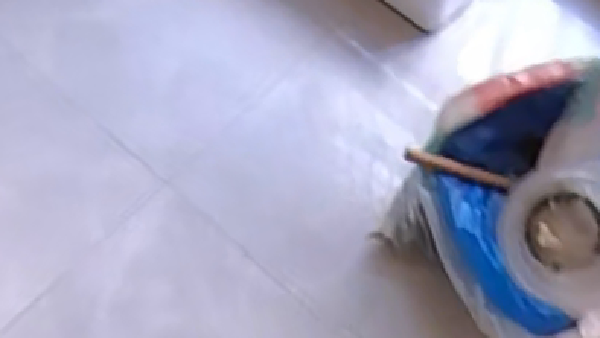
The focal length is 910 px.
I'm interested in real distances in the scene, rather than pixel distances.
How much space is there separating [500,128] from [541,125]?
5.5cm

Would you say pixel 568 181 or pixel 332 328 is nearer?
pixel 568 181

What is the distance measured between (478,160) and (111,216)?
529mm

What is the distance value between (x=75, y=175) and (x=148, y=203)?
0.12m

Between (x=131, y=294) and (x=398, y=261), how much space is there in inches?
14.52

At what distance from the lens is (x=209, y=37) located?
4.863ft

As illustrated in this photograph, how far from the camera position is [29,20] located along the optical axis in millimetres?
1526

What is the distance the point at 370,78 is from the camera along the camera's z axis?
5.039 ft

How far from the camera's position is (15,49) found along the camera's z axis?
4.921 ft

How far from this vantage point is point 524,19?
172.6 cm

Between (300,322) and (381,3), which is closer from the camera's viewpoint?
(300,322)

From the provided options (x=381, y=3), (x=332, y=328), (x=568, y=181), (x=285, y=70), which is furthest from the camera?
(x=381, y=3)

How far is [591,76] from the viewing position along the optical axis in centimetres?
115.0

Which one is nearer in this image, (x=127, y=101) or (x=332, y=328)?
(x=332, y=328)

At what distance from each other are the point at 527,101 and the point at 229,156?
1.484 ft

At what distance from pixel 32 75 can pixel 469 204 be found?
0.73 meters

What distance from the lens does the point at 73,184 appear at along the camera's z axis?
4.533 ft

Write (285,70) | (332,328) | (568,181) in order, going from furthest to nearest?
(285,70) → (332,328) → (568,181)

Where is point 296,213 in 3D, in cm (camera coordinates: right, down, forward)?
(-0.4, 6.4, 132.8)

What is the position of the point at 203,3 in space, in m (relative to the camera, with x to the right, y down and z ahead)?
(-0.156, -0.270, 1.507)

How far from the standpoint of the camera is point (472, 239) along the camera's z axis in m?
1.15

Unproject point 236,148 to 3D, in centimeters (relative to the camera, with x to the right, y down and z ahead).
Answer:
(-9.2, -3.1, 137.5)

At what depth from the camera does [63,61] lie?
1.49 metres
